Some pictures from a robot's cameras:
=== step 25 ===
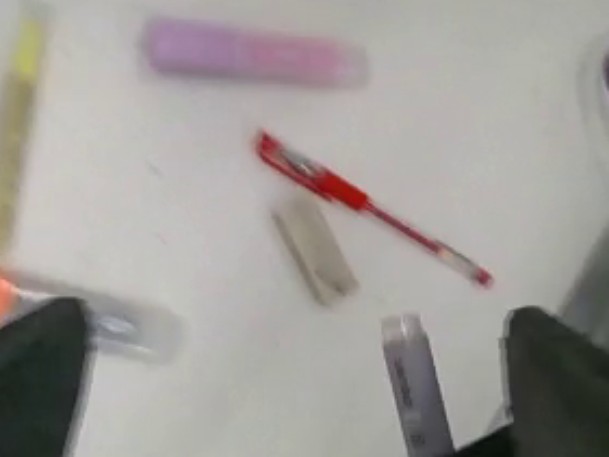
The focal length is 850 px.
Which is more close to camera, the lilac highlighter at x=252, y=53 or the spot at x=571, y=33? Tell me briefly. Pretty sure it's the lilac highlighter at x=252, y=53.
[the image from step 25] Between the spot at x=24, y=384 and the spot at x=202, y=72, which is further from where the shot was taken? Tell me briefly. The spot at x=202, y=72 is further.
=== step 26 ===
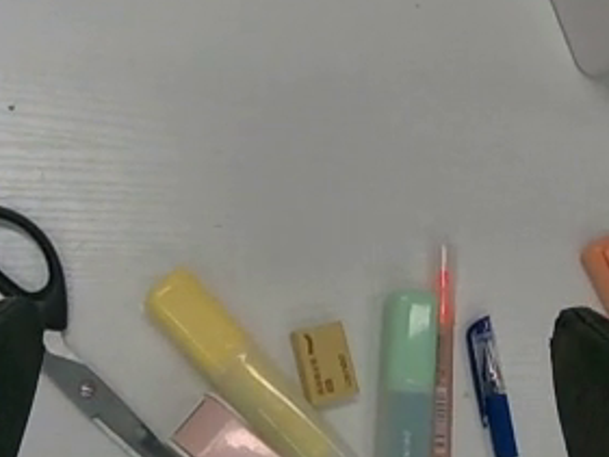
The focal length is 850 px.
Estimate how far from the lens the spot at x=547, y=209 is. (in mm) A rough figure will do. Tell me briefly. Looks like 424 millimetres.
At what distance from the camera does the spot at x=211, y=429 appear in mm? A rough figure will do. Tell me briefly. I'd estimate 330 millimetres.
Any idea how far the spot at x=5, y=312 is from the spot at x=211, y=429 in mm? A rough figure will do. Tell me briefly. Roughly 203 millimetres.
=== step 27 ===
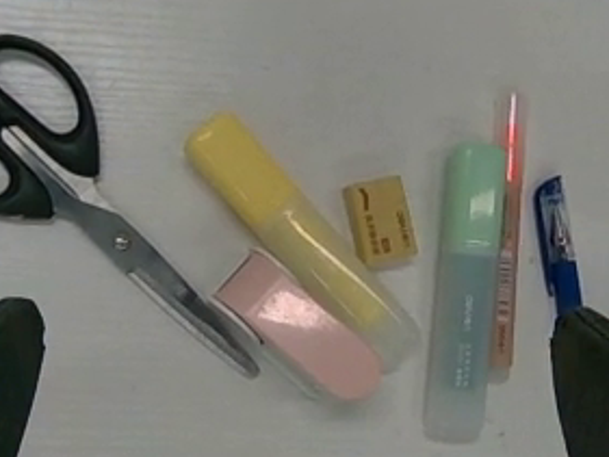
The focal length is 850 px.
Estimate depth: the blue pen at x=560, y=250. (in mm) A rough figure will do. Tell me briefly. About 354 millimetres.
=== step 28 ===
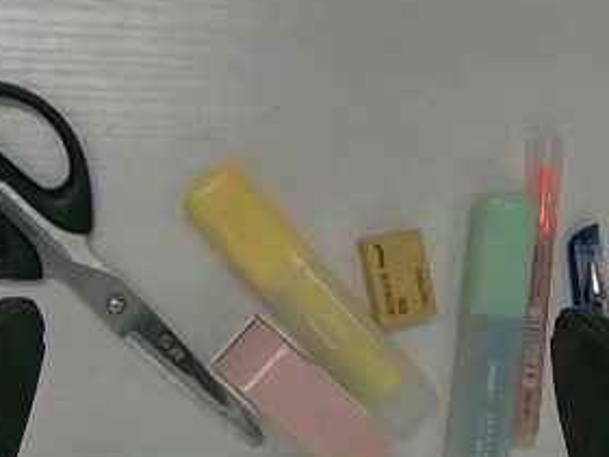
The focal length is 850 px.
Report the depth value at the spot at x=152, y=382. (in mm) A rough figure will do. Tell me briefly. Close to 298 millimetres.
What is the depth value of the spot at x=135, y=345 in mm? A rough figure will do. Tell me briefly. The camera is 295 millimetres from the spot at x=135, y=345.
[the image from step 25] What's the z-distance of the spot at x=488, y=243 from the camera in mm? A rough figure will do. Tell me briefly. Roughly 465 millimetres from the viewpoint.
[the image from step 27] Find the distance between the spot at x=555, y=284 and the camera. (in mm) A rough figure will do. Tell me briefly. I'd say 353 millimetres.
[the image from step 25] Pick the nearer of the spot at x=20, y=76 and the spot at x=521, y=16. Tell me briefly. That would be the spot at x=20, y=76.
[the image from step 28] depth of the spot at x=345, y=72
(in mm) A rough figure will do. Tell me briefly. That's 315 millimetres.
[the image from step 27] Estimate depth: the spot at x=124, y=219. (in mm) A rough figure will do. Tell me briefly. Approximately 319 millimetres.
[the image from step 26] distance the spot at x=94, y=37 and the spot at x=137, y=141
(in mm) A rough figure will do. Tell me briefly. About 53 millimetres apart.
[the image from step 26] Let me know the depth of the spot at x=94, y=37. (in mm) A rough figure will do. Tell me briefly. That's 384 millimetres.
